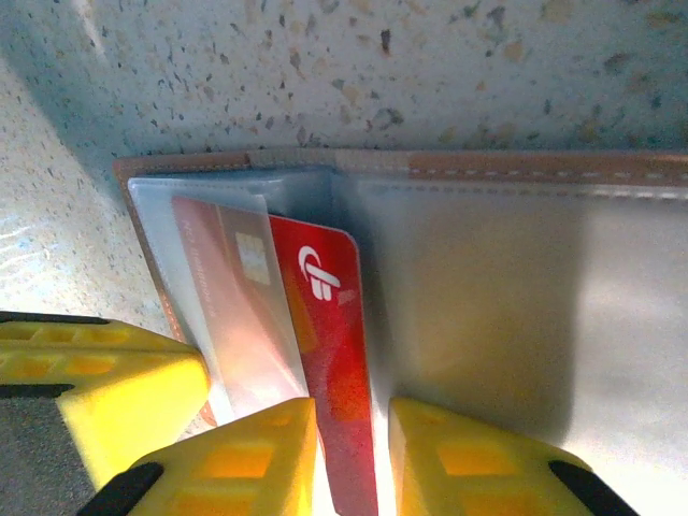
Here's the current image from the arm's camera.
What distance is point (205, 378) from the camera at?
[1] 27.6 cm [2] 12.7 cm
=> 2
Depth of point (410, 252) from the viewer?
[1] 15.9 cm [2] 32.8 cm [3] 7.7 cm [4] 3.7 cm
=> 3
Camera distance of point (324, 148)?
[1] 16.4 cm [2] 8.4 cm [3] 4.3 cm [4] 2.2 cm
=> 2
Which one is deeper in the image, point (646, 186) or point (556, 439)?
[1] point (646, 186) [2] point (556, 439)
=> 2
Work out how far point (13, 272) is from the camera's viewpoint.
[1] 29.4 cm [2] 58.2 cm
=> 1
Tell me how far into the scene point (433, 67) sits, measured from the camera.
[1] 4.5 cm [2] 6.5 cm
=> 2
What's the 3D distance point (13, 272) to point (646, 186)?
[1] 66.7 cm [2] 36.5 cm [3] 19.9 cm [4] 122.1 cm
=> 2
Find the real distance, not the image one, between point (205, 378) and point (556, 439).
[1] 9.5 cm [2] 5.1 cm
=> 1
